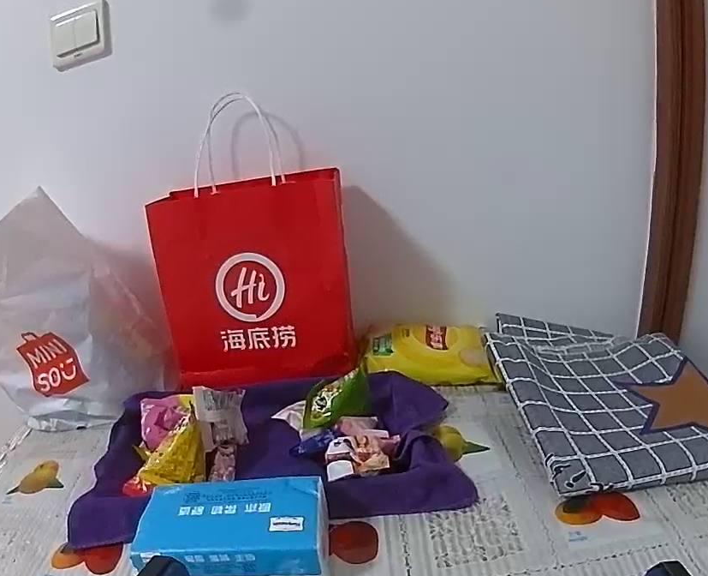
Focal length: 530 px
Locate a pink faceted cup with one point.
No pink faceted cup in this image.
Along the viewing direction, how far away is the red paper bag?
0.607 m.
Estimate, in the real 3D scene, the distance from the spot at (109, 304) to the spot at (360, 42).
0.449 m.
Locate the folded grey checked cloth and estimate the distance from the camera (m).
(621, 404), 0.542 m
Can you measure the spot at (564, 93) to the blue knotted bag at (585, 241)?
Not in view.
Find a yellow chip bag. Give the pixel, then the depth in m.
(428, 348), 0.669 m
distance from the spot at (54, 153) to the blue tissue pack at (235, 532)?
0.599 m.
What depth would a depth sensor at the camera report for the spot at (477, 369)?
0.646 m.
